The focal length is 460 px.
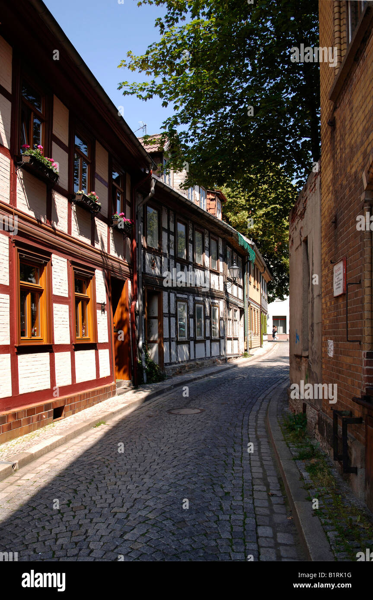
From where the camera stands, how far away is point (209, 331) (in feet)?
65.8

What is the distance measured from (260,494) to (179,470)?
3.36 ft

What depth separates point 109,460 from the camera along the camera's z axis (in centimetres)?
573

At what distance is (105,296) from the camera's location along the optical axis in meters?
11.0

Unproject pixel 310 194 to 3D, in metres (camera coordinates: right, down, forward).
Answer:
(1.92, -1.64, 7.12)

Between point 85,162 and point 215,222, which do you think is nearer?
point 85,162

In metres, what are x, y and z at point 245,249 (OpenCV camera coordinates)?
(3.21, -2.77, 25.06)

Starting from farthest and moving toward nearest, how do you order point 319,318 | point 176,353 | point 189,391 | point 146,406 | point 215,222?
point 215,222
point 176,353
point 189,391
point 146,406
point 319,318

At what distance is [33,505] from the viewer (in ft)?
14.2

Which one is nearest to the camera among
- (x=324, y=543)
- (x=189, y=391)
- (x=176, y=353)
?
(x=324, y=543)

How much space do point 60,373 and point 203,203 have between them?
603 inches

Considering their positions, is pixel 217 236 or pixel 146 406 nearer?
pixel 146 406

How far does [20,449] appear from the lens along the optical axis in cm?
611

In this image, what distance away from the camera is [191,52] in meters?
10.9

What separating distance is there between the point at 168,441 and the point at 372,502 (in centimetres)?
348

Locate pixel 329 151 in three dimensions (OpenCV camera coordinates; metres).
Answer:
(1.76, -1.83, 5.66)

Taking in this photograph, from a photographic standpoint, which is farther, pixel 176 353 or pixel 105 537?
pixel 176 353

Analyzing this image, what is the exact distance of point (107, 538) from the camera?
3.51m

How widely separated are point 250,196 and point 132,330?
4969mm

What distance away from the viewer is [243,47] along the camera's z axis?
9.70 metres

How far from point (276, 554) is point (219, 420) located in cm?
498

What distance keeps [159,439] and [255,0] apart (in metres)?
8.79

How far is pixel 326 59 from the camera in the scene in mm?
5684
